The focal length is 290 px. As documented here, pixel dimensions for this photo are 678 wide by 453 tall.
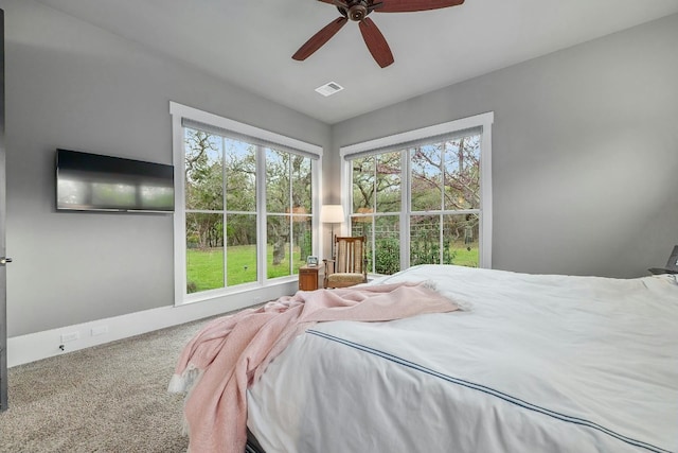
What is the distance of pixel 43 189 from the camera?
95.8 inches

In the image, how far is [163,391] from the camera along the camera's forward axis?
1.94m

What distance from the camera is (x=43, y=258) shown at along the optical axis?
2.43 metres

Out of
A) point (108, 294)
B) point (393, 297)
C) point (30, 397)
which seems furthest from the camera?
point (108, 294)

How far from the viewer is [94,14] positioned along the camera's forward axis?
2.53 metres

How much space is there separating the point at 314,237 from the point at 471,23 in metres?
3.47

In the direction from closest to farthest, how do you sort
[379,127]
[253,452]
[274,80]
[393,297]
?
[253,452] < [393,297] < [274,80] < [379,127]

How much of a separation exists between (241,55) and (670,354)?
376 centimetres

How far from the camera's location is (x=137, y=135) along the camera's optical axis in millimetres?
2947

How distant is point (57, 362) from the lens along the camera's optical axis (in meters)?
2.34

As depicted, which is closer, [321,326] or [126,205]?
[321,326]

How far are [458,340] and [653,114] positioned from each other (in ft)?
10.6

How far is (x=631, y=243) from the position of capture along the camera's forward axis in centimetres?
267

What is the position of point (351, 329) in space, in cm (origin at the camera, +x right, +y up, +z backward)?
(5, -38, -106)

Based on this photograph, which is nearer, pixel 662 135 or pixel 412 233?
pixel 662 135

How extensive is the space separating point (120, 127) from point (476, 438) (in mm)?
3620

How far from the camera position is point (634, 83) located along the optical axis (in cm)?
266

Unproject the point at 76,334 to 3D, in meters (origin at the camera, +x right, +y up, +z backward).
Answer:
(-2.36, -0.97, -2.56)

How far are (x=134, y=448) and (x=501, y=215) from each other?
12.3 feet

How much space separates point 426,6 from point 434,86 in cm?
204

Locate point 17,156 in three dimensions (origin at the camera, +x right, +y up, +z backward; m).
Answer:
(-2.61, 0.57, -2.31)

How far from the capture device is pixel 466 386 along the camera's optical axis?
72 centimetres

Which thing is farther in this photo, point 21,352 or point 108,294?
point 108,294
